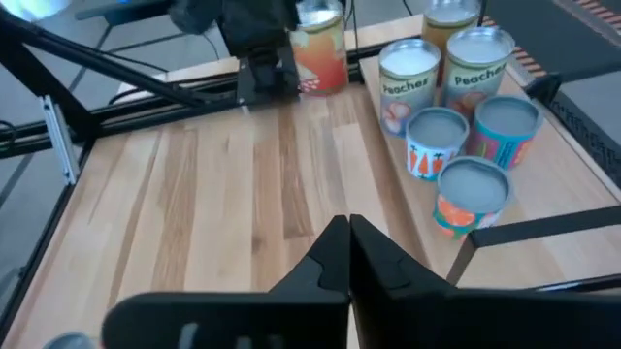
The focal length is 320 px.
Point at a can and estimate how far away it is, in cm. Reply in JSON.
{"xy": [410, 56], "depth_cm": 35.7}
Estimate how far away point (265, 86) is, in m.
0.564
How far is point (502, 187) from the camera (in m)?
0.287
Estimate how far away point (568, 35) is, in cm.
180.7
